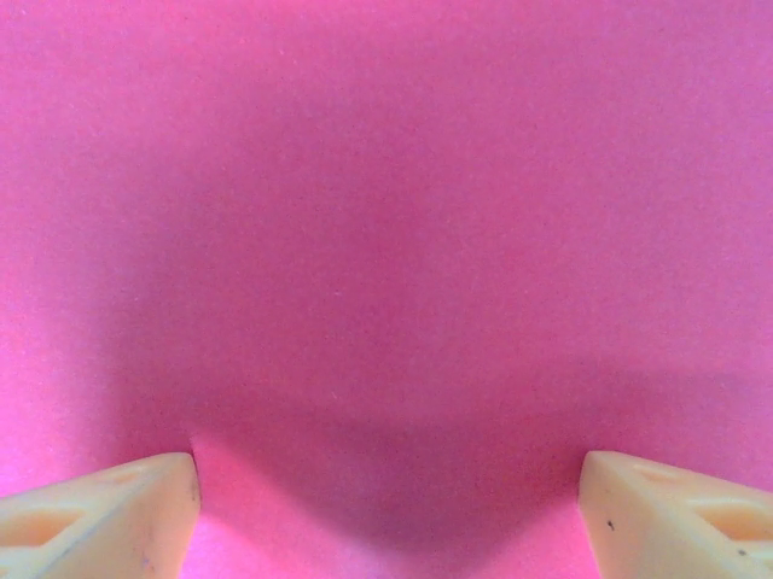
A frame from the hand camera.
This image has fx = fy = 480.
How far away is the red sheet at pixel (x=388, y=256) from the hand's fingertips? -> I estimate 4.4 centimetres.
